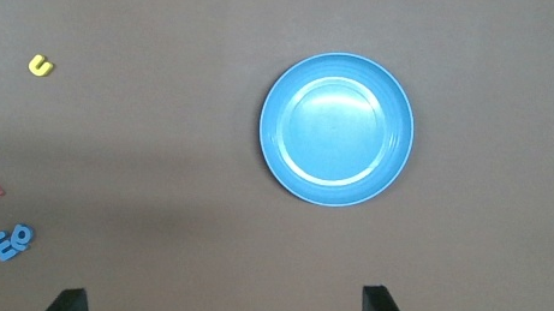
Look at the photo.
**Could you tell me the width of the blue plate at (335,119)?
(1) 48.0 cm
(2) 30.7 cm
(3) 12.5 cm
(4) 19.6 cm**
4

